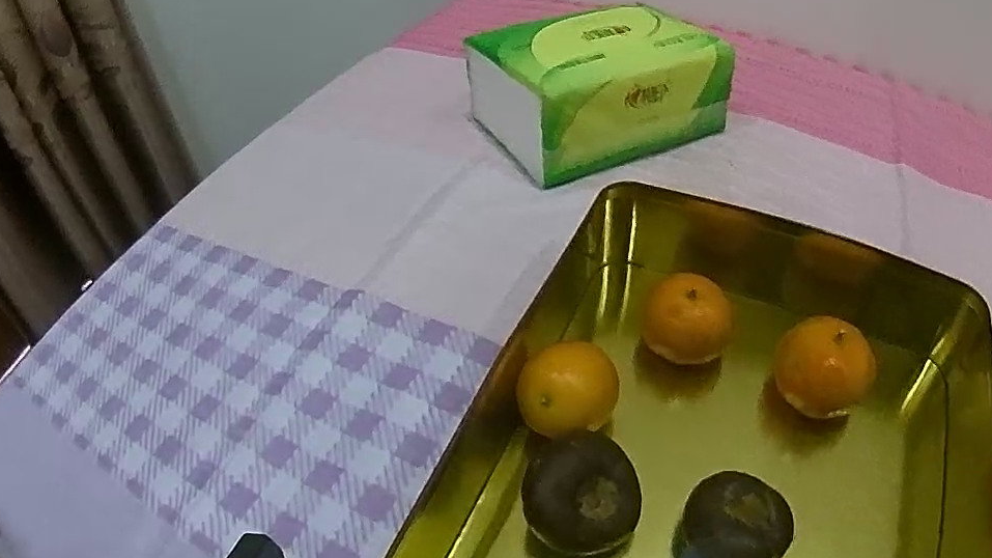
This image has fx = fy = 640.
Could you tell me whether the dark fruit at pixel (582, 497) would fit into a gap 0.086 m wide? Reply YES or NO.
YES
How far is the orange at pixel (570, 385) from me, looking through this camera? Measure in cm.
approx. 21.5 cm
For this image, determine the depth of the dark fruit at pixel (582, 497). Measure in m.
approx. 0.197 m
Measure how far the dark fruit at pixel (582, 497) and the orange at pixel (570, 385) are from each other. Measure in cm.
approx. 3.9 cm
